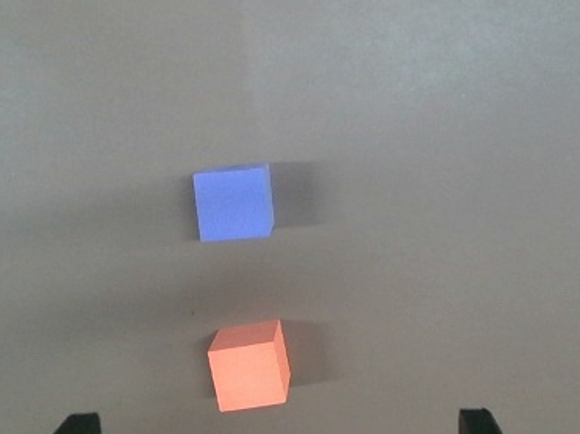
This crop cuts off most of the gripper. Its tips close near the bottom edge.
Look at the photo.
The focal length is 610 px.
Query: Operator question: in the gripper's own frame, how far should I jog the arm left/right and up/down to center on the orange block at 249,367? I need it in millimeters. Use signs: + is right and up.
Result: -51, -135
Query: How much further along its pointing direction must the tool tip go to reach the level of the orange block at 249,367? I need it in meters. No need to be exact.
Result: 0.37
